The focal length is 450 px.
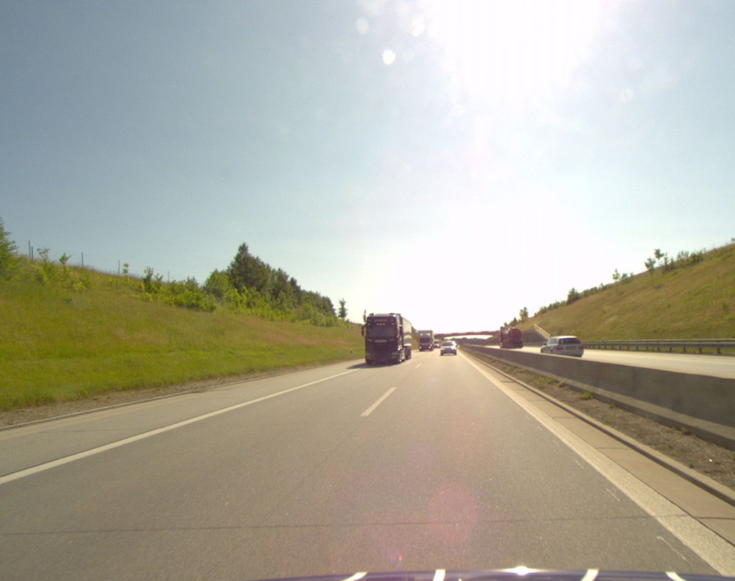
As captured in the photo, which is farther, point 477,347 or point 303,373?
point 477,347

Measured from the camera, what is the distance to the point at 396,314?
1312 inches

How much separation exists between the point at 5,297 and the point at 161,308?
1106 cm

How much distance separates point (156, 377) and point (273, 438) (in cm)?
1312

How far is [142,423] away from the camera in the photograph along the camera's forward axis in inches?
435

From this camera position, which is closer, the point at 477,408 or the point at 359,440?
the point at 359,440

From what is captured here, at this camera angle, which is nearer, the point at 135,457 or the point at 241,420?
the point at 135,457

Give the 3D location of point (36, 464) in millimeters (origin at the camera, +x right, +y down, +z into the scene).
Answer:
(-4913, 2711, 7529)

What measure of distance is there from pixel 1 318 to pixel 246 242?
68669 millimetres

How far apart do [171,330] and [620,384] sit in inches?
1021

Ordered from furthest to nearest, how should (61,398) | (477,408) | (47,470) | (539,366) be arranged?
(539,366)
(61,398)
(477,408)
(47,470)

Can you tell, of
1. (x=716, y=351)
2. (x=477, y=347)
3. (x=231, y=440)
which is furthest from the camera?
(x=477, y=347)

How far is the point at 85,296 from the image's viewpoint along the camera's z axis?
28.3 meters

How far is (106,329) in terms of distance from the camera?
2391 cm

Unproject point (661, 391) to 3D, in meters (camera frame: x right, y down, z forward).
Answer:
(4.96, 1.67, 6.70)

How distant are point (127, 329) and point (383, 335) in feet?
49.8

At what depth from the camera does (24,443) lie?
31.5ft

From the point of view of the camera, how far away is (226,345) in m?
30.8

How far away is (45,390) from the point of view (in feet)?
45.8

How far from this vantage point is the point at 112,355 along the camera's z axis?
803 inches

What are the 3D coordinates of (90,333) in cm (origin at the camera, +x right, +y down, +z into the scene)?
(-1138, 201, 2126)

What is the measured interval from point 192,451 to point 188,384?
13.2m

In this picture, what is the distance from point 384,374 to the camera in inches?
891
